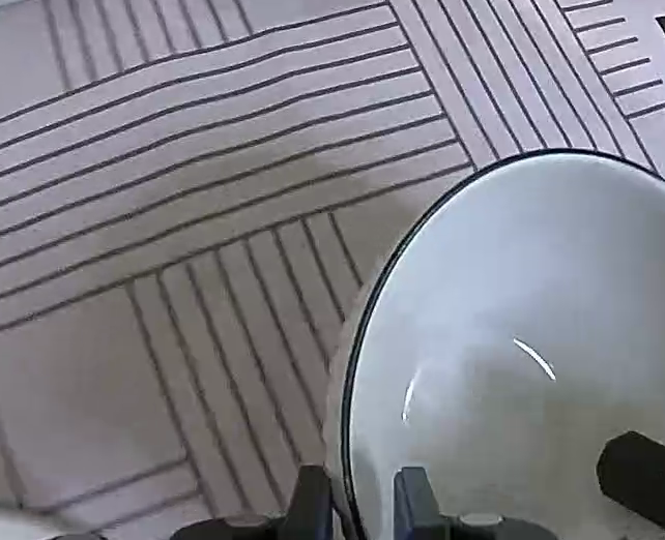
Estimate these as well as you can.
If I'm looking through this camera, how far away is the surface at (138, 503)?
~224 millimeters
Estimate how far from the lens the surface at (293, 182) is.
~264 millimeters
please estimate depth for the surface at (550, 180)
~169 millimeters
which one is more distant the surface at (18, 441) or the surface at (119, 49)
the surface at (119, 49)
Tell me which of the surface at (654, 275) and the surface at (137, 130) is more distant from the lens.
the surface at (137, 130)
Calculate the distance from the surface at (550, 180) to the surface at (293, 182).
~114 millimeters
